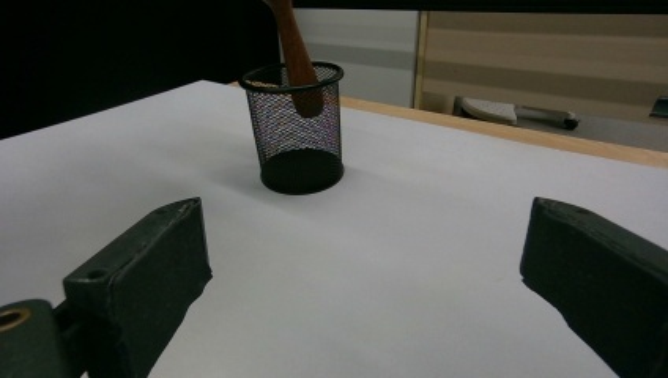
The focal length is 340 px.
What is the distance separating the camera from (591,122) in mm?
1864

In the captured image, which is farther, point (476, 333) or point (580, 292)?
point (476, 333)

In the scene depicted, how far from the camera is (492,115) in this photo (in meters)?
1.83

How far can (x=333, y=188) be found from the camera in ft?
1.05

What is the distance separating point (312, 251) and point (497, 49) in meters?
1.33

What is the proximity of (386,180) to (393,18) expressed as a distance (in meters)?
1.30

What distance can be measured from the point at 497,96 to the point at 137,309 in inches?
59.96

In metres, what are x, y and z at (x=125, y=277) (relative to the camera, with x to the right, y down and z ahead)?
(-0.037, 0.016, 0.061)

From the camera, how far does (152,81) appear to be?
1.19 m

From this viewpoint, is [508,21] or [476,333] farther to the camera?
[508,21]

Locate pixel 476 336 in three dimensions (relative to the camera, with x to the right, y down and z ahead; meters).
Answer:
(0.079, 0.081, 0.187)

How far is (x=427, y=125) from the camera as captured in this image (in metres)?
0.44

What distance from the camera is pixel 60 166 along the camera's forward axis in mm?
380

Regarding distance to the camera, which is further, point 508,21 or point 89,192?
point 508,21

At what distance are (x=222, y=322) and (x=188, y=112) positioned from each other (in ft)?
1.31

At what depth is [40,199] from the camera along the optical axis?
325mm

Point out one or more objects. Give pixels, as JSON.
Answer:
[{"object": "mesh cup", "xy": [301, 131]}]

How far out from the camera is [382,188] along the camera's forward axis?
317mm
